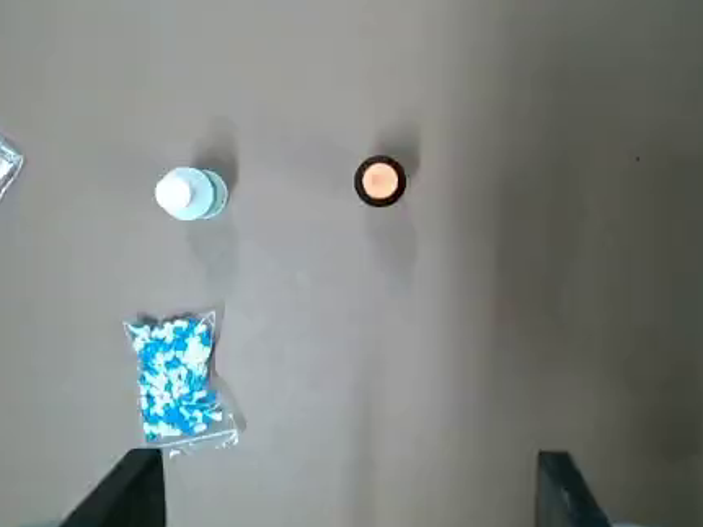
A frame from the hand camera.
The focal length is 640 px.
In camera coordinates, the spot at (416, 509) has a depth of 0.640 meters.
The 3D distance between the spot at (75, 482) and the spot at (323, 304) comes to 0.307 meters.
The spot at (679, 131) has a depth from the camera of 0.596 meters.
In this image, the depth of the spot at (382, 245) is roughly 0.616 meters.
The 3D distance between the spot at (679, 131) and the spot at (152, 219) comes to 0.519 meters.
In this image, the depth of the spot at (437, 0) is roughly 0.592 meters.
The spot at (152, 219) appears at a camera distance of 0.621 meters.
